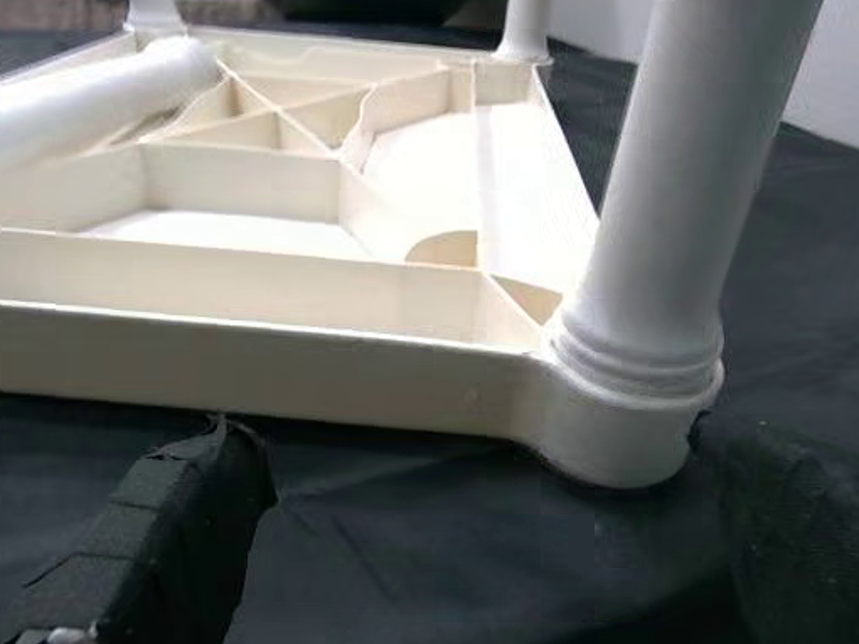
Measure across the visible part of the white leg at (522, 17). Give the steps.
Actual span ~ 3.4 cm
Opposite edges: (506, 16), (548, 19)
Apparent span = sqrt((548 - 506)**2 + (19 - 16)**2) = 42 px
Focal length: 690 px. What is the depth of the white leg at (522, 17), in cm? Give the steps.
Depth = focal length * actual span / apparent span = 690 * 3.4 / 42 = 55.9 cm
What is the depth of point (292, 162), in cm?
32.0
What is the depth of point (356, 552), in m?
0.175
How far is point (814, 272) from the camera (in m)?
0.333
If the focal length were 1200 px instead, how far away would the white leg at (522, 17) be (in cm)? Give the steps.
Depth = focal length * actual span / apparent span = 1200 * 3.4 / 42 = 97.1 cm
